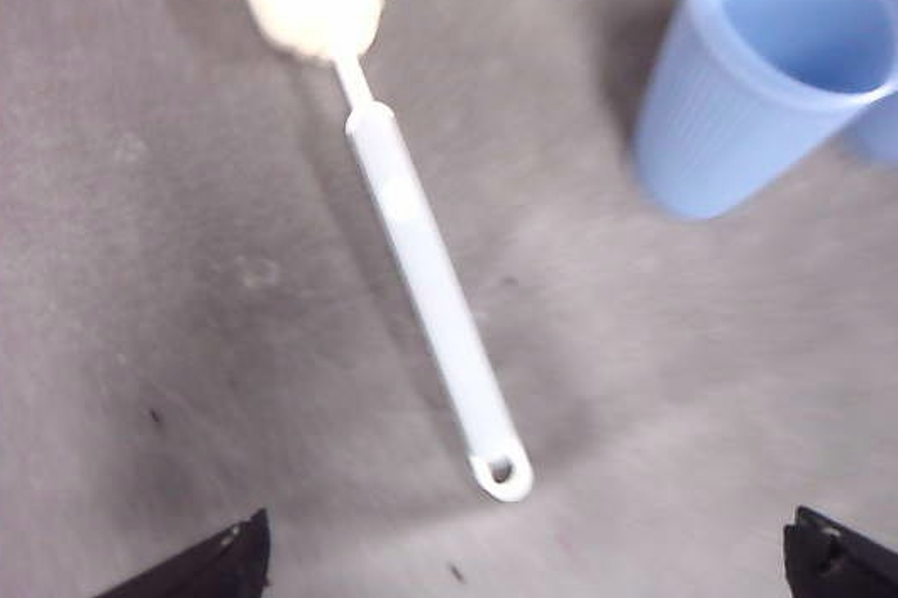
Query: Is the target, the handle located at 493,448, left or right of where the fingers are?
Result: left
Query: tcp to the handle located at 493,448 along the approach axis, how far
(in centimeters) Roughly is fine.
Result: 15
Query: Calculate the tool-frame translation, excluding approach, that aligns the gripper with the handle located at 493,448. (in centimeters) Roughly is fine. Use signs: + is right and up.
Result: -1, -5
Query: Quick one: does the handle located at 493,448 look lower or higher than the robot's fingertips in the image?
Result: higher
